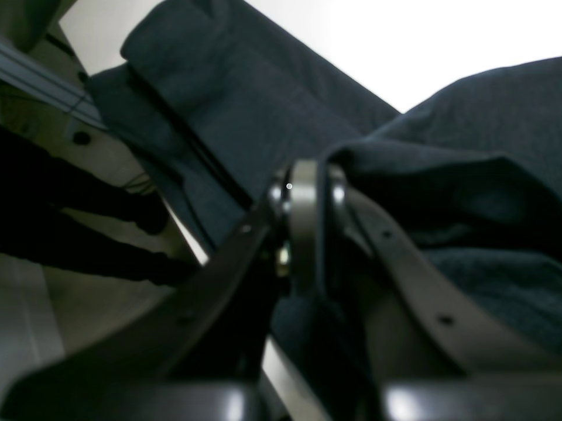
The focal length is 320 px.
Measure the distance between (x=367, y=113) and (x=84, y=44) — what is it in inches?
15.66

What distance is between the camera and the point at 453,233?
14.8 cm

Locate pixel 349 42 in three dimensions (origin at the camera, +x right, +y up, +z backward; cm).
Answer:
(5.0, 12.2, -22.9)

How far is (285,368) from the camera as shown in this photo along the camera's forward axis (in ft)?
0.634

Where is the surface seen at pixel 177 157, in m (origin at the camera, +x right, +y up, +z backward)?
(-0.079, 0.041, -0.261)

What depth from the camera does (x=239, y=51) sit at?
0.255 m

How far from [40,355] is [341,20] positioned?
1586mm

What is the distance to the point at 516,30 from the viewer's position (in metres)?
0.178

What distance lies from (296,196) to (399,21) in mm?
191

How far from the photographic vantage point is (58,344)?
53.94 inches

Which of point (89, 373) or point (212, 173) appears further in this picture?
point (212, 173)

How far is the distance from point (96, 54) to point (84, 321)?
4.118 ft

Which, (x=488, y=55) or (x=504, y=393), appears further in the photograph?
(x=488, y=55)

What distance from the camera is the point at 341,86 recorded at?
0.731 ft

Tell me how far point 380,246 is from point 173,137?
23.0 centimetres

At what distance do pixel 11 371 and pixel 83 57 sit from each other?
1.296m

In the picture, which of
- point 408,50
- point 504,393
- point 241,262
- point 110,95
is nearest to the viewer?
point 504,393

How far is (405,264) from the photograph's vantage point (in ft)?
0.222

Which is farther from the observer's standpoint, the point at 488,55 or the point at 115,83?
the point at 115,83

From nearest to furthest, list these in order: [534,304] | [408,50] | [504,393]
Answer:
1. [504,393]
2. [534,304]
3. [408,50]

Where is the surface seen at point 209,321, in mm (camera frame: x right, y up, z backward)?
(-12, -20, -58)

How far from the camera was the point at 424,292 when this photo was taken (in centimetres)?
6.0

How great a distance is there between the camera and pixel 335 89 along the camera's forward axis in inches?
8.85
